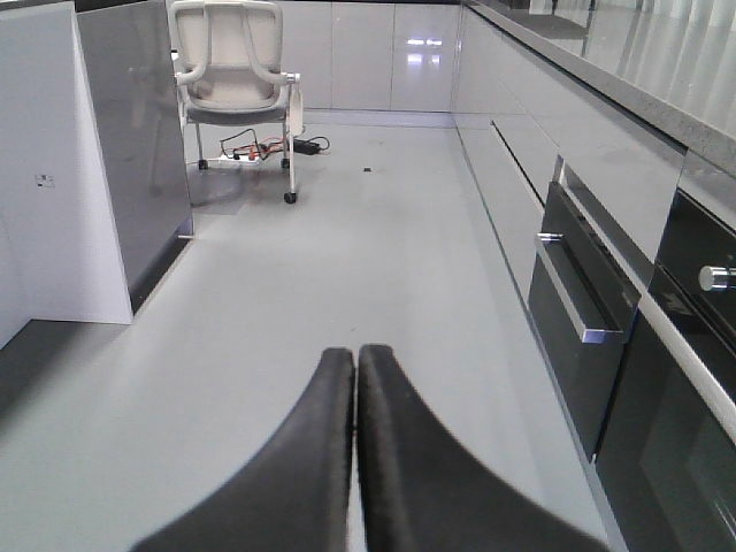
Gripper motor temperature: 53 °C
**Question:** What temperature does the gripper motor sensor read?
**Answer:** The gripper motor sensor reads 53 °C.

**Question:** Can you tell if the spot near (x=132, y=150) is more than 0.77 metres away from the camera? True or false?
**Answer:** True

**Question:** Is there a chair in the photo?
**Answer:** Yes, there is a chair near the back on the left.

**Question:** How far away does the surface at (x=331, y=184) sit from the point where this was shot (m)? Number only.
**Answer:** 2.84

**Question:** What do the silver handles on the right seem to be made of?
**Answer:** They seem to be made of metal.

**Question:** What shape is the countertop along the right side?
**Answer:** Long and rectangular

